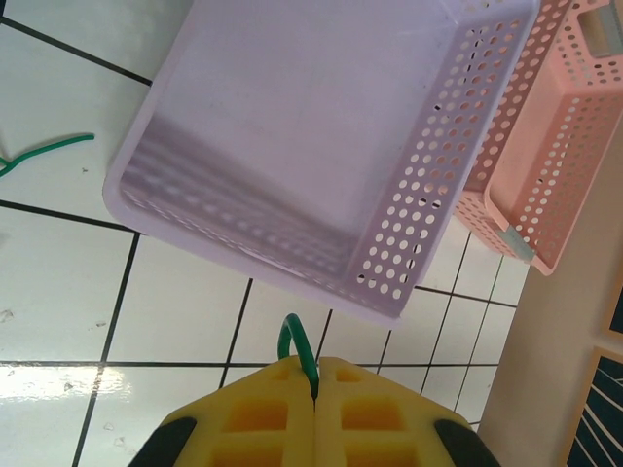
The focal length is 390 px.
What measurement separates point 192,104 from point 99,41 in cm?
6.5

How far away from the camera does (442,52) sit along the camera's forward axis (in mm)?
406

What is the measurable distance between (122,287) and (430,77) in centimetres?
35.5

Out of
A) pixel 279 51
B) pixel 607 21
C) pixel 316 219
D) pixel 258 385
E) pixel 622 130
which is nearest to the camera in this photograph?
pixel 258 385

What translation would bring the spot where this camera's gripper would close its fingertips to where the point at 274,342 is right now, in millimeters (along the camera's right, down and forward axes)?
(-34, 66, 267)

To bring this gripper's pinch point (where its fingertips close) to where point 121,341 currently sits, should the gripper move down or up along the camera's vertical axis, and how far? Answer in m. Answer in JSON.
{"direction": "down", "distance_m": 0.043}

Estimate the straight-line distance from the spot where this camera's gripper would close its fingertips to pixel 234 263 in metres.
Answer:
0.14

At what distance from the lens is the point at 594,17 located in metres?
0.45

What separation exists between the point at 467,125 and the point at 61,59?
0.32 meters

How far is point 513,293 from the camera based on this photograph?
1.996 feet

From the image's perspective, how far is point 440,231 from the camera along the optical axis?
1.100 ft

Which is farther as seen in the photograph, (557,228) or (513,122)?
(557,228)

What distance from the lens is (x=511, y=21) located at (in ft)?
1.20

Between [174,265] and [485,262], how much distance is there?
43.1cm

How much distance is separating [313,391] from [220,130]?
250mm

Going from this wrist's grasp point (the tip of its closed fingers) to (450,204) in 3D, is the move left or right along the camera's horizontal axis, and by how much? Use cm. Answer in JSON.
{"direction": "right", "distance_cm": 12.2}

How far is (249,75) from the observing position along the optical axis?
29.3 centimetres

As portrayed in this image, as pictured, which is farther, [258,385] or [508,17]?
[508,17]

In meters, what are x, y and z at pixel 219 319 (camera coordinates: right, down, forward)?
(-0.076, 0.070, 0.323)

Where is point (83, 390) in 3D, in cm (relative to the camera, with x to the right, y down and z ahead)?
(-16.1, 11.1, 27.2)

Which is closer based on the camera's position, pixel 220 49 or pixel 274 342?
pixel 220 49

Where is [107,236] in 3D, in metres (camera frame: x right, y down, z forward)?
(-0.138, 0.001, 0.261)

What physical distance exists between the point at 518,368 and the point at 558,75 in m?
0.47

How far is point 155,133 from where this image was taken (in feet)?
0.86

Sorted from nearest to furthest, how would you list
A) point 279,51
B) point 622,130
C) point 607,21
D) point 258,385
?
point 258,385
point 279,51
point 607,21
point 622,130

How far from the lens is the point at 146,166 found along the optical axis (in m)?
0.26

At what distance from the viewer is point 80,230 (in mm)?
252
